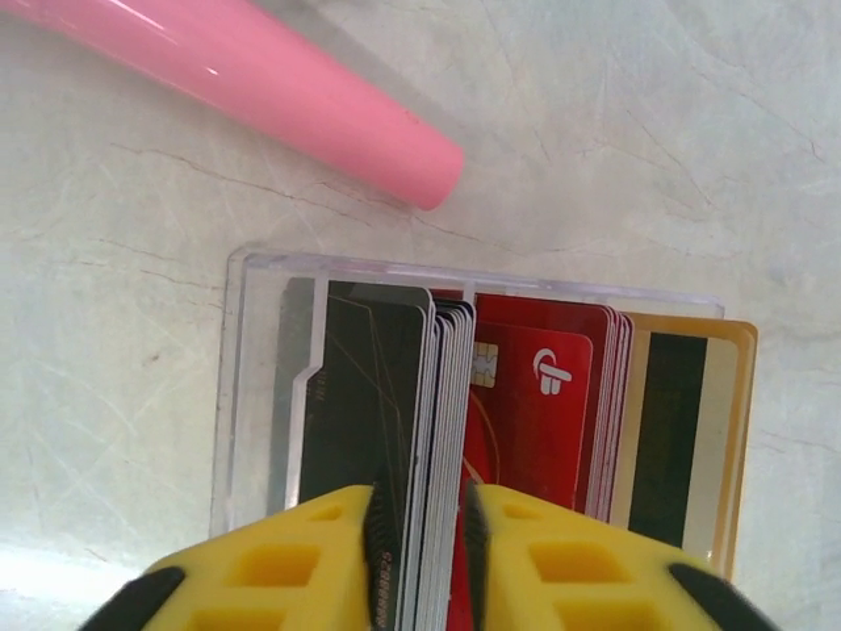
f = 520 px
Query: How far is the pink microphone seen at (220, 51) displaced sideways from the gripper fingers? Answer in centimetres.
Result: left 4.6
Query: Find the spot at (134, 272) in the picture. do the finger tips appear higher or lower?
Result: lower
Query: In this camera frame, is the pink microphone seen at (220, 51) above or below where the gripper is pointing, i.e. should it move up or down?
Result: up
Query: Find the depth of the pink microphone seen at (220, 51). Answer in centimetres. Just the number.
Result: 11.6
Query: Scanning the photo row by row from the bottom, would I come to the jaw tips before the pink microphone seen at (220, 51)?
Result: yes
